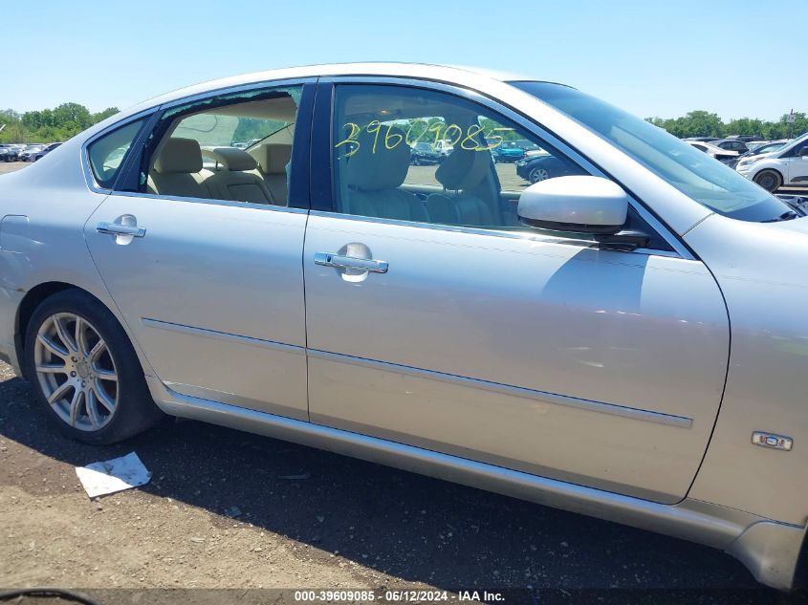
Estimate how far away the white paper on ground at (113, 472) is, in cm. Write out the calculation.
Edges: (81, 484), (145, 467)
Actual size ≈ 30.1 cm
Size in the image = √((145 − 81)² + (484 − 467)²) = 66 px
Focal length ≈ 630 px
Depth = focal length × actual size ÷ size in the image = 630 × 30.1 ÷ 66 = 287.3 cm
